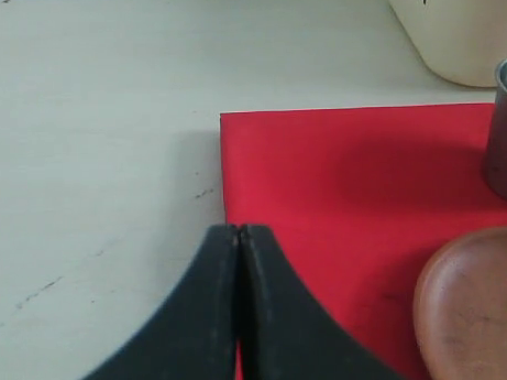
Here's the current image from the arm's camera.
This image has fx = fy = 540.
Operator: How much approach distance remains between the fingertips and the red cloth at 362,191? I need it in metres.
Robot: About 0.224 metres, forward only.
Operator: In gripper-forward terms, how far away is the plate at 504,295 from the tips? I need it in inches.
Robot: 5.4 inches.
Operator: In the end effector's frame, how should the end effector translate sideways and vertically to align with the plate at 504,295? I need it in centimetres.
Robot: It's 13.9 centimetres right and 11.5 centimetres down.
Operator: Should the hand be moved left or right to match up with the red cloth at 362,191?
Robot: The red cloth at 362,191? right.
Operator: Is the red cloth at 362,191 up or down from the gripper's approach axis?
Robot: Move the gripper down.
